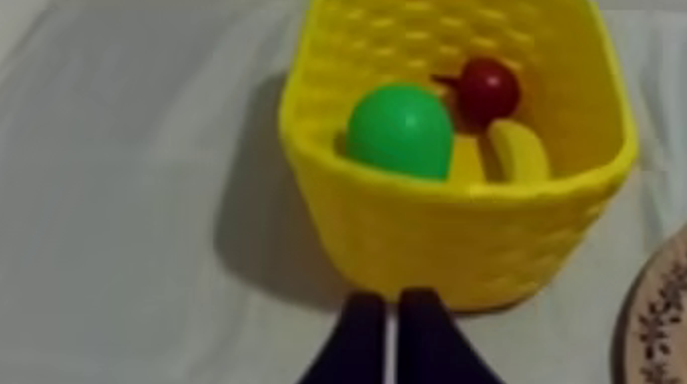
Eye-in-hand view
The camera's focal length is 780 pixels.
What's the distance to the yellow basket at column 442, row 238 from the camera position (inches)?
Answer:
Maybe 15.4in.
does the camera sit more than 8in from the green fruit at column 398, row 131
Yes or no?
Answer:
yes
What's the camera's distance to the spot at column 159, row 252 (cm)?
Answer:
That's 49.3cm.
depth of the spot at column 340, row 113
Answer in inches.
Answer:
Roughly 21.0in from the viewpoint.
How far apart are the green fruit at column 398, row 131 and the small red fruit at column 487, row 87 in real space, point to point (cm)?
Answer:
Somewhere around 9.5cm.
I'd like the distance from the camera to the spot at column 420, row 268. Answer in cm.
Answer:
41.6cm.
